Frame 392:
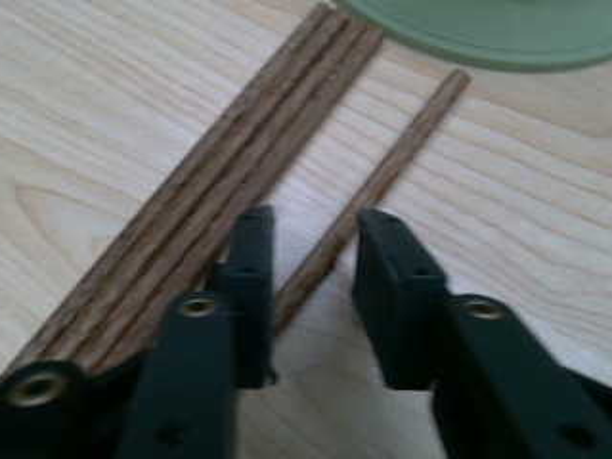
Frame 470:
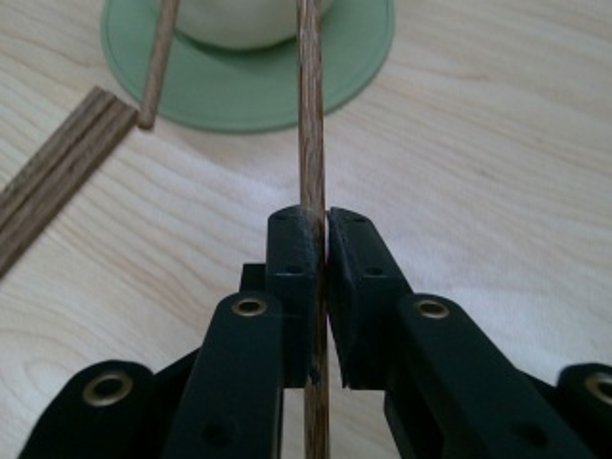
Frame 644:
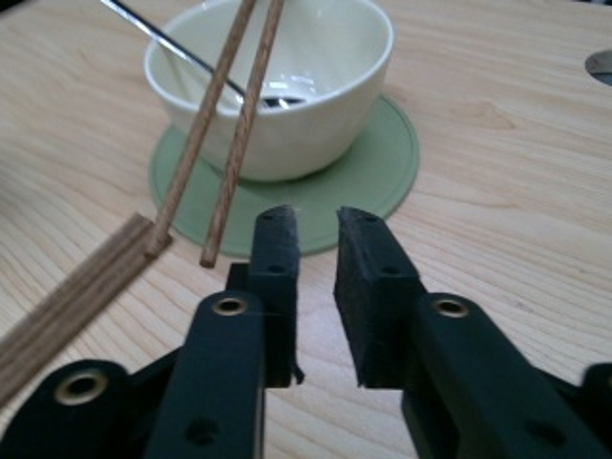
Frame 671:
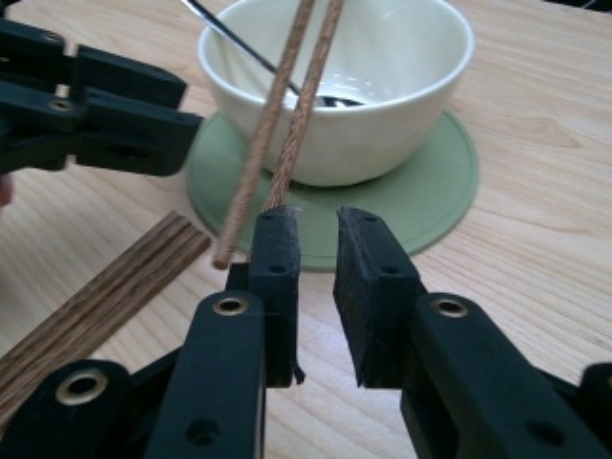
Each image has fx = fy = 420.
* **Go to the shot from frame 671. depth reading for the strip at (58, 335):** 7in.
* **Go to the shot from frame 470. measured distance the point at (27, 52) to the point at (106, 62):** 2in.
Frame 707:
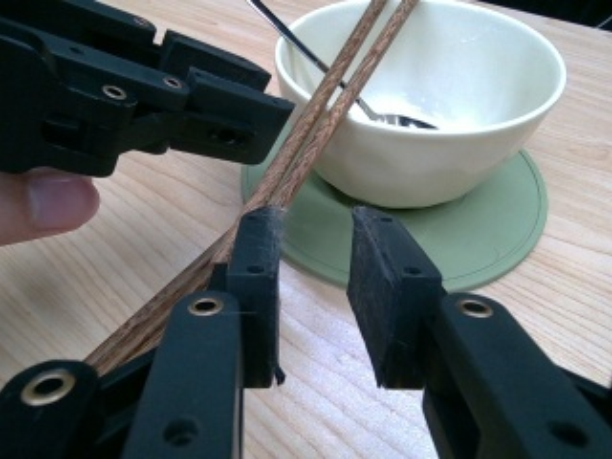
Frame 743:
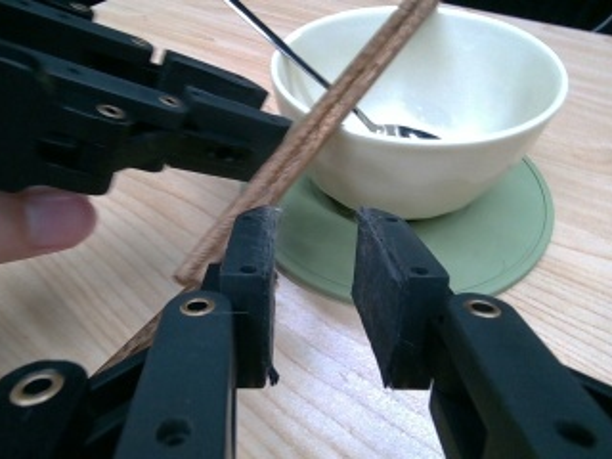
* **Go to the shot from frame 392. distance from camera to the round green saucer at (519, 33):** 6in.
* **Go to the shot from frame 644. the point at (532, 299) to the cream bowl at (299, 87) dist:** 7in.
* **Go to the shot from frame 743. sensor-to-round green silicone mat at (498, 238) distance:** 8in.
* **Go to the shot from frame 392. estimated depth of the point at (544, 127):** 6in.
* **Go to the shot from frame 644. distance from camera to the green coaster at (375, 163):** 9in.
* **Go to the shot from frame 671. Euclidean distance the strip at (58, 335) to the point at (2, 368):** 1in.
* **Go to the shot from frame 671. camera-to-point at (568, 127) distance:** 10in.
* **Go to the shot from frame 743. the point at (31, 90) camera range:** 3in.
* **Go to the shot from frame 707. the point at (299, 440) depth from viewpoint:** 6in.
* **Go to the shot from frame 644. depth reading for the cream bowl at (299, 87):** 10in.
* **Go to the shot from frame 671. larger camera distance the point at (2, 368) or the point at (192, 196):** The point at (192, 196).
